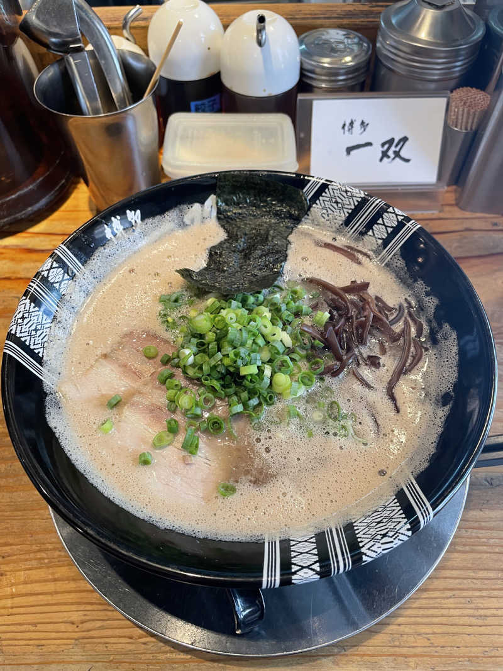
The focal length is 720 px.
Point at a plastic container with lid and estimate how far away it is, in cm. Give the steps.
Pixel: (228, 143)
Endpoints: (163, 145), (293, 141)
Apparent size = sqrt((293 - 163)^2 + (145 - 141)^2) = 130 px
True size ≈ 9.6 cm
Distance = focal length * true size / apparent size = 720 * 9.6 / 130 = 53.2 cm
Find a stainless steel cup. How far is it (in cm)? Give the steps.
Pixel: (108, 134)
Endpoints: (61, 59), (139, 190)
Apparent size = sqrt((139 - 61)^2 + (190 - 59)^2) = 152 px
True size ≈ 10.5 cm
Distance = focal length * true size / apparent size = 720 * 10.5 / 152 = 49.7 cm
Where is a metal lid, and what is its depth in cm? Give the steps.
Pixel: (334, 57)
Endpoints: (300, 57), (370, 58)
Apparent size = sqrt((370 - 300)^2 + (58 - 57)^2) = 70 px
True size ≈ 5.0 cm
Distance = focal length * true size / apparent size = 720 * 5.0 / 70 = 51.4 cm
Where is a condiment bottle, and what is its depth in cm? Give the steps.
Pixel: (260, 64)
Endpoints: (260, 9), (260, 111)
Apparent size = 111 - 9 = 102 px
True size ≈ 7.2 cm
Distance = focal length * true size / apparent size = 720 * 7.2 / 102 = 50.8 cm
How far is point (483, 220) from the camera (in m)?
0.539
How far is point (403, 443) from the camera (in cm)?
40.4
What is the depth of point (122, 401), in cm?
42.1
